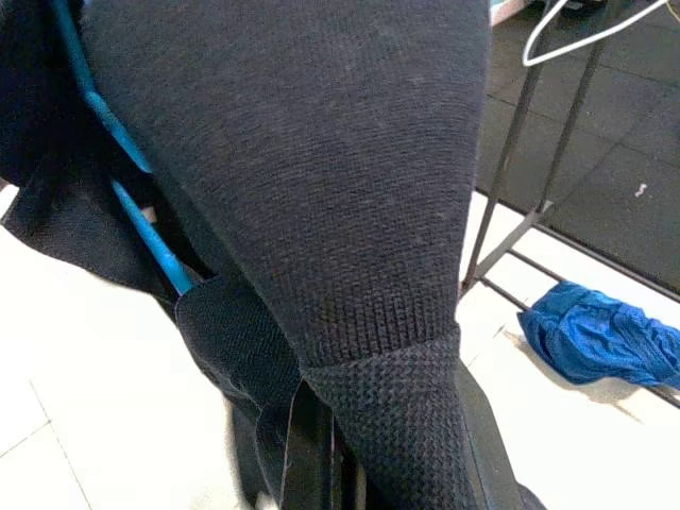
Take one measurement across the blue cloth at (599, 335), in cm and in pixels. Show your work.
Physical size ≈ 16.4 cm
Edge pixels: (597, 378), (602, 294)
Apparent size = √((602 - 597)² + (378 - 294)²) = 84 px
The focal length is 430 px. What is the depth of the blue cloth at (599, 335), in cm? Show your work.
Distance from the camera = focal length · physical size / apparent size = 430 · 16.4 / 84 = 84.0 cm
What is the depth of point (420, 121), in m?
0.065
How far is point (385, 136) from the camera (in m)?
0.064
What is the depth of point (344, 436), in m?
0.064
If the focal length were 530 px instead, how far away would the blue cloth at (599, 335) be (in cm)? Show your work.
Distance from the camera = focal length · physical size / apparent size = 530 · 16.4 / 84 = 103.5 cm
